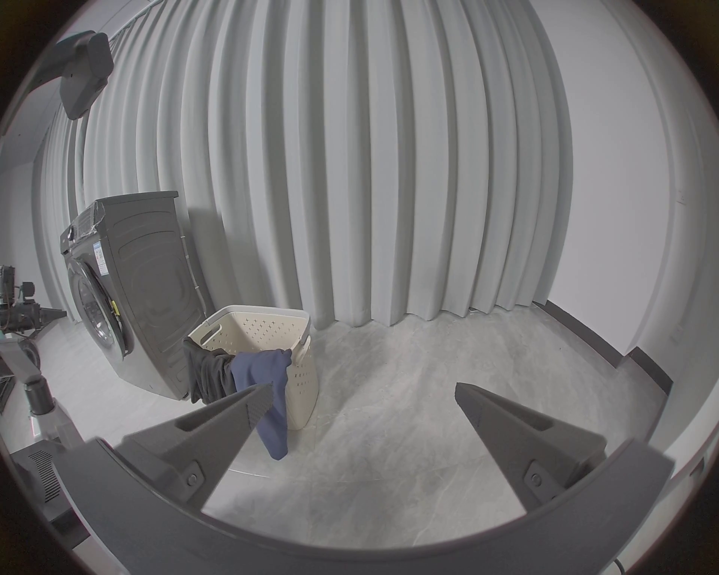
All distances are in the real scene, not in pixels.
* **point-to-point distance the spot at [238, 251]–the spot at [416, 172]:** 96.2 cm.
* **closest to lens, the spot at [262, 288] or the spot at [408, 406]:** The spot at [408, 406].
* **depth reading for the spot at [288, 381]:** 45.3 cm.
